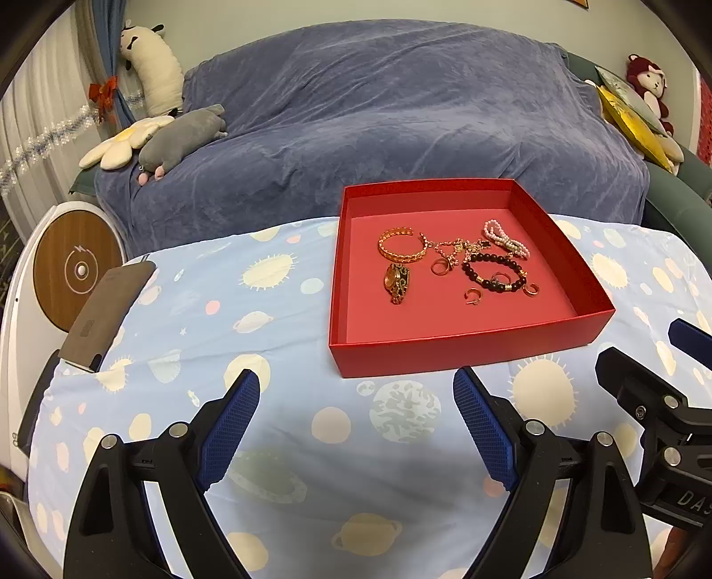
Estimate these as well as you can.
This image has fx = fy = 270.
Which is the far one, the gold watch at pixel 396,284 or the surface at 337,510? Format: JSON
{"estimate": "gold watch at pixel 396,284"}
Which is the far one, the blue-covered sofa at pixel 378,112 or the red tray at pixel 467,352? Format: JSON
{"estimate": "blue-covered sofa"}
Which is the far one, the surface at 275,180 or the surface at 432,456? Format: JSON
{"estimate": "surface at 275,180"}
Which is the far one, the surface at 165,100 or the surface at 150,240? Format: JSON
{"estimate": "surface at 165,100"}
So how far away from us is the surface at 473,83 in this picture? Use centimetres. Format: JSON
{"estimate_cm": 79.7}
